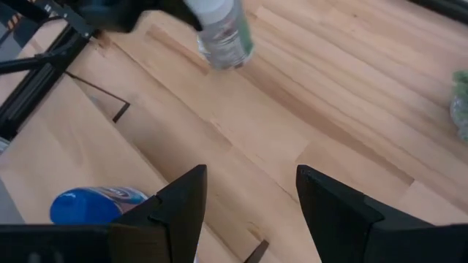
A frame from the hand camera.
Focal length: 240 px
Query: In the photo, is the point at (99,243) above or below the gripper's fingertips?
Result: Below
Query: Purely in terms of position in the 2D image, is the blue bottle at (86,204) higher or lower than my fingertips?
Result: Lower
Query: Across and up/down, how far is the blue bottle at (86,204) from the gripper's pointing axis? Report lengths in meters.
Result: Left by 0.146 m, down by 0.083 m
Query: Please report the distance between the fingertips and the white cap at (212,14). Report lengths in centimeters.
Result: About 20.2 cm
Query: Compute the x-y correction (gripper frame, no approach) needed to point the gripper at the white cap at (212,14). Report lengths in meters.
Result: Left by 0.032 m, up by 0.085 m
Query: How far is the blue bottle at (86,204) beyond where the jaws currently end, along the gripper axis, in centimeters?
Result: About 8.5 cm
